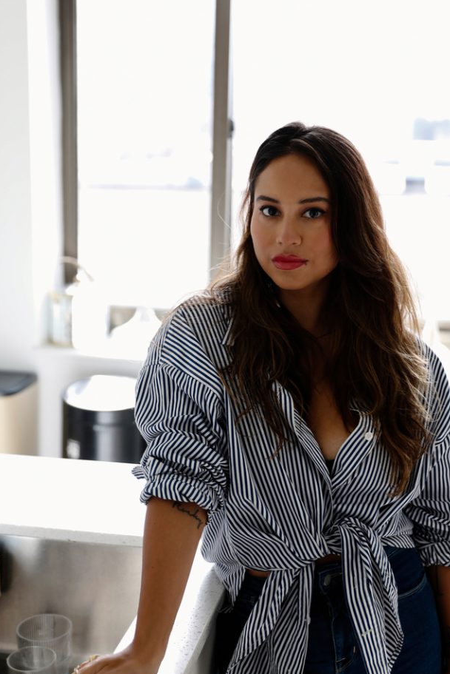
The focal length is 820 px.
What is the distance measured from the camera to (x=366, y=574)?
112cm

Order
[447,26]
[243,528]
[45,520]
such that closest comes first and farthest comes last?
[243,528], [45,520], [447,26]

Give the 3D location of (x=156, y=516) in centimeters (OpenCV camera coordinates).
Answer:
(-9, 23, 104)

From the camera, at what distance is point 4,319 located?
309cm

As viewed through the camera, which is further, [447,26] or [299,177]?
[447,26]

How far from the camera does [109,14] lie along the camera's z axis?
315cm

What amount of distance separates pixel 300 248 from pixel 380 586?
49cm

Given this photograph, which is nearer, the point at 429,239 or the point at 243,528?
the point at 243,528

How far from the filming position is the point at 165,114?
320 cm

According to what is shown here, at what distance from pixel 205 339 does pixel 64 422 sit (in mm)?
1922

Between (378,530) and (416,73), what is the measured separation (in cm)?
224

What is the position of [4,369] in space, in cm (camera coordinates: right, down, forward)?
(-83, 12, 313)

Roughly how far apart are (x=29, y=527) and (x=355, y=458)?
1.82ft

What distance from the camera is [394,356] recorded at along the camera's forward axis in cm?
121

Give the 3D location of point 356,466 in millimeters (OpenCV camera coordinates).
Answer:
(182, 180, 1133)

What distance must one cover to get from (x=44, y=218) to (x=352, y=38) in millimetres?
1315

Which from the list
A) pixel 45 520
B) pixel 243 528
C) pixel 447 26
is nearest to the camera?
pixel 243 528

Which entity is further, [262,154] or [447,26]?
[447,26]

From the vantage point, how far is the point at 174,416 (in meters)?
1.07

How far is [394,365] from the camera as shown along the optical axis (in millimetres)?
1203

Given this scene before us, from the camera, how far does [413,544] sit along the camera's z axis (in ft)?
4.11

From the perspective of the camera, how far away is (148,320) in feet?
10.2

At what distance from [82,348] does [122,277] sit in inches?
15.6
